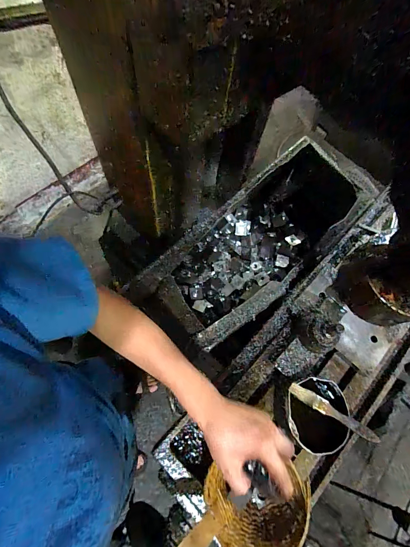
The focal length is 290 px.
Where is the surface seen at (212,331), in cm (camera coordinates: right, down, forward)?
(1.4, 10.4, 52.2)

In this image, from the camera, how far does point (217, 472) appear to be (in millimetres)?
425

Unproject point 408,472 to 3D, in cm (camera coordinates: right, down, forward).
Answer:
(83.7, 81.8, 120.7)

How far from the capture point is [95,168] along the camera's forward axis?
147.7 cm

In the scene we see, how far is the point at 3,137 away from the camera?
1.045m

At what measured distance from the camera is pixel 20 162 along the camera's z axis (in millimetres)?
1159

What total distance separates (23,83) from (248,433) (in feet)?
3.977

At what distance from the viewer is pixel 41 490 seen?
238mm

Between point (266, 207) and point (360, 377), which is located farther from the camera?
point (266, 207)

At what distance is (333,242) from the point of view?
2.067 ft

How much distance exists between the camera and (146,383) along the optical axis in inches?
51.49

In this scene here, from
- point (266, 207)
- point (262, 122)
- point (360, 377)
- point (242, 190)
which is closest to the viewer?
point (262, 122)

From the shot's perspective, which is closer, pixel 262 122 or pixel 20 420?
pixel 20 420

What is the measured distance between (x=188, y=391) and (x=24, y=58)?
112.7 centimetres

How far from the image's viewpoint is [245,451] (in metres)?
0.329

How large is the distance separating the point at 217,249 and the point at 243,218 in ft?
0.332

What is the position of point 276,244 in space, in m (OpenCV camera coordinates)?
(0.178, -0.071, 0.725)

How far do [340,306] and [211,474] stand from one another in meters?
0.348

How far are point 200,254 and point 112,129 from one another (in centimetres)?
30.2

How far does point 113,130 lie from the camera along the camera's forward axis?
48.5 cm

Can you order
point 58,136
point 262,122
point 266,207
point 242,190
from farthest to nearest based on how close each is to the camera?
point 58,136
point 266,207
point 242,190
point 262,122

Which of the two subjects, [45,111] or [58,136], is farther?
[58,136]

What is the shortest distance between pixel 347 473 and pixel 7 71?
6.583 ft
